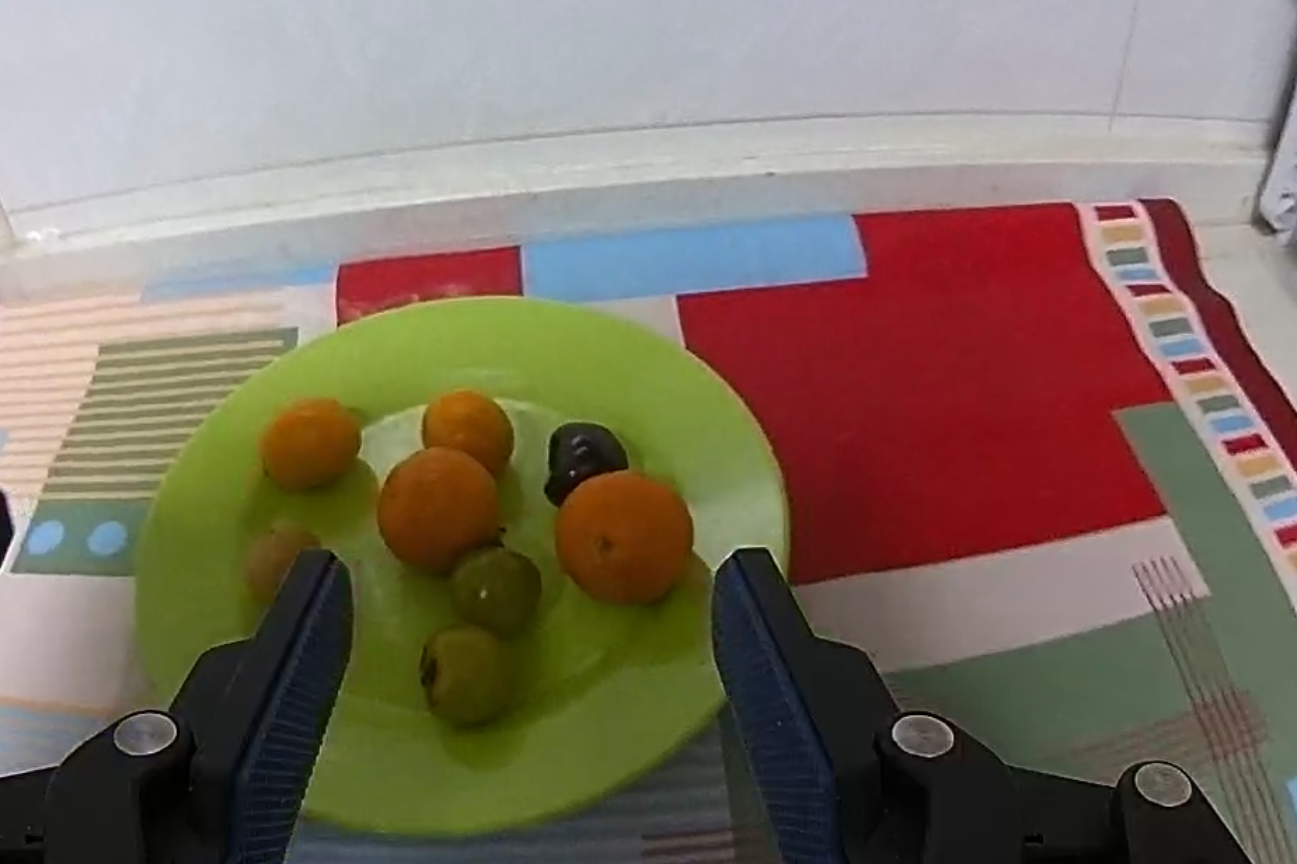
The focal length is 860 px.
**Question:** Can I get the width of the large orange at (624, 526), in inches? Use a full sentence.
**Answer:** The span of the large orange at (624, 526) from edge to edge is 1.6 inches.

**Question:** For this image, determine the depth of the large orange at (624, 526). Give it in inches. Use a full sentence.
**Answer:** From where the picture was taken, the large orange at (624, 526) is about 9.5 inches away.

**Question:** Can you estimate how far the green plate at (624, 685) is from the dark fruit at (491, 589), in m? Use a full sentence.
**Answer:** The vector from the dark fruit at (491, 589) to the green plate at (624, 685) has a length of 0.048 meters.

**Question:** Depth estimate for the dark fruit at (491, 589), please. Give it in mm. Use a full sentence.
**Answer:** From where the picture was taken, the dark fruit at (491, 589) is about 243 millimeters away.

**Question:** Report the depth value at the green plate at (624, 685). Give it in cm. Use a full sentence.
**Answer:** The green plate at (624, 685) has a depth from the camera of 23.0 centimeters.

